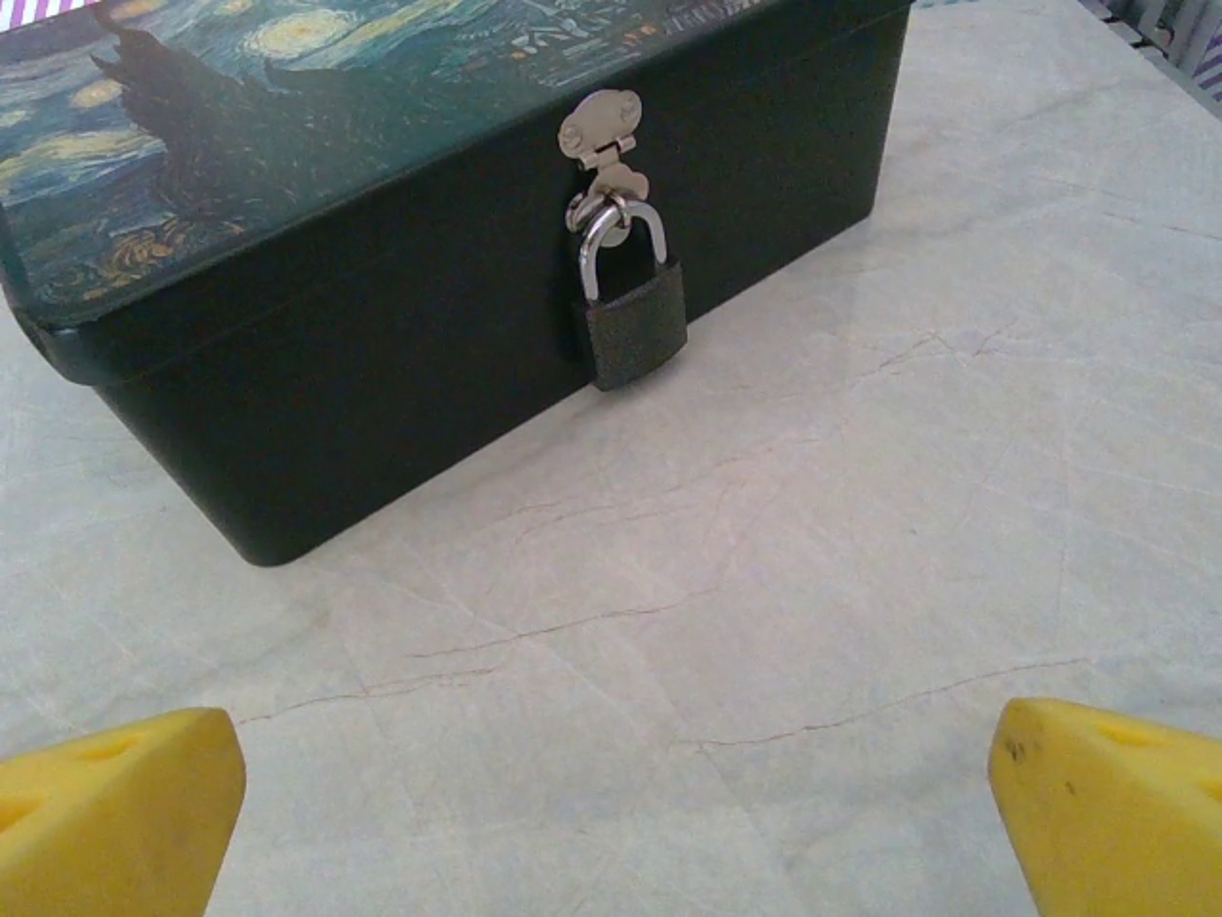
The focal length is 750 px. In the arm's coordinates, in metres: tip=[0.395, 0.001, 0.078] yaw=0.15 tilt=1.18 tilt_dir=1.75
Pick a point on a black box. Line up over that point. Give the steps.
Black box: pixel (382, 327)
Where the gripper would land: (644, 872)
Gap right in the picture ≈ -0.051 m
Gap up in the picture ≈ 0.099 m
Picture right, in the arm's axes = (cos(yaw), sin(yaw)) = (cos(0.15), sin(0.15)) = (0.989, 0.149)
Picture up, in the arm's axes = (-sin(yaw), cos(yaw)) = (-0.149, 0.989)
Move = gap right × picture right + gap up × picture up = -0.051 × (0.989, 0.149) + 0.099 × (-0.149, 0.989) = (-0.065, 0.090) m
Goal = tip + move = (0.395, 0.001) + (-0.065, 0.090) = (0.330, 0.091) m
Distance to move = √((-0.065)² + 0.090²) = 0.111 m
Lined up to begin with (within 0.02 m)? 0.111 ≥ 0.02, so no
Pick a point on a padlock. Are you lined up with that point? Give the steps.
Padlock: pixel (632, 316)
Where the gripper would land: (644, 872)
Gap right in the picture ≈ 0.005 m
Gap up in the picture ≈ 0.126 m
Picture right, in the arm's axes = (cos(yaw), sin(yaw)) = (cos(0.15), sin(0.15)) = (0.989, 0.149)
Picture up, in the arm's axes = (-sin(yaw), cos(yaw)) = (-0.149, 0.989)
Move = gap right × picture right + gap up × picture up = 0.005 × (0.989, 0.149) + 0.126 × (-0.149, 0.989) = (-0.014, 0.125) m
Goal = tip + move = (0.395, 0.001) + (-0.014, 0.125) = (0.381, 0.126) m
Distance to move = √((-0.014)² + 0.125²) = 0.126 m
Lined up (within 0.02 m)? 0.126 ≥ 0.02, so no
